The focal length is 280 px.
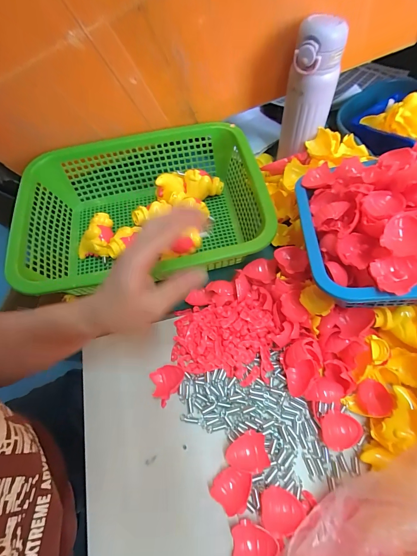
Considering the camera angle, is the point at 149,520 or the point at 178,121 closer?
the point at 149,520

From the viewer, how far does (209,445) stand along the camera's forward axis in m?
0.321

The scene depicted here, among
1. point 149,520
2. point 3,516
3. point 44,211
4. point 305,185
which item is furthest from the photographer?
point 44,211

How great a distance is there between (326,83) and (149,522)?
0.580m

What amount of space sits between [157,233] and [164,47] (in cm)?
29.6

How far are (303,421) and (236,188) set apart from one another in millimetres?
360

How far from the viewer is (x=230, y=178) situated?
497mm

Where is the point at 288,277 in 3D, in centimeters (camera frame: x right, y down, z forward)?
(10.8, 0.0, 36.3)

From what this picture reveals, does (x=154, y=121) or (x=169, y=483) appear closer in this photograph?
(x=169, y=483)

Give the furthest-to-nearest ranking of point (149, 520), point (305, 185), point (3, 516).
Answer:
1. point (305, 185)
2. point (149, 520)
3. point (3, 516)

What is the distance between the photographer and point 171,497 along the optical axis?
11.87 inches

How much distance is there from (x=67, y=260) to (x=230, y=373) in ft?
1.032

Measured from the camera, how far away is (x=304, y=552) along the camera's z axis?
24.7 centimetres

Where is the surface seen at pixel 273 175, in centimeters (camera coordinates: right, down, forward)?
(11.3, -17.5, 47.7)

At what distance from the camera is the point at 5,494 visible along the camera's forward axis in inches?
9.45

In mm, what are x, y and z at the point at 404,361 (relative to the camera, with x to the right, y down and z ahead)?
(240, 102, 325)

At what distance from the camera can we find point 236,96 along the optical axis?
498mm

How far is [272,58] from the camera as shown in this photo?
16.23 inches

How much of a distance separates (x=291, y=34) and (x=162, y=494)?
1.915 feet

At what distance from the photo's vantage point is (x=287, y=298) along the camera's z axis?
0.341m

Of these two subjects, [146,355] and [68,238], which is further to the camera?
[68,238]

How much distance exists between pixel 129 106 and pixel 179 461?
0.497m

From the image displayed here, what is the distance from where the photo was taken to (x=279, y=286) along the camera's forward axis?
353 millimetres
